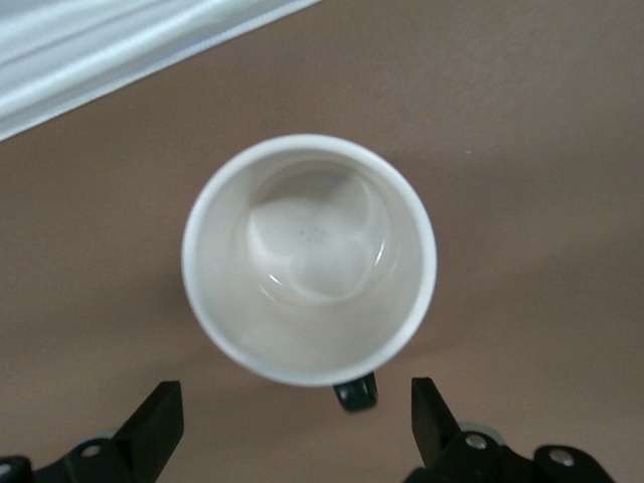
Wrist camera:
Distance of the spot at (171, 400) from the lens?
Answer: I'd say 13.9 centimeters.
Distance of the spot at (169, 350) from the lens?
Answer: I'd say 23.8 centimeters.
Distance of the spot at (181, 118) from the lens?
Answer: I'd say 22.0 centimeters.
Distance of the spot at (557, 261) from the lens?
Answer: I'd say 21.9 centimeters.
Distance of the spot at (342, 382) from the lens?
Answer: I'd say 19.9 centimeters.
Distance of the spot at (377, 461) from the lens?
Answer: I'd say 24.1 centimeters.
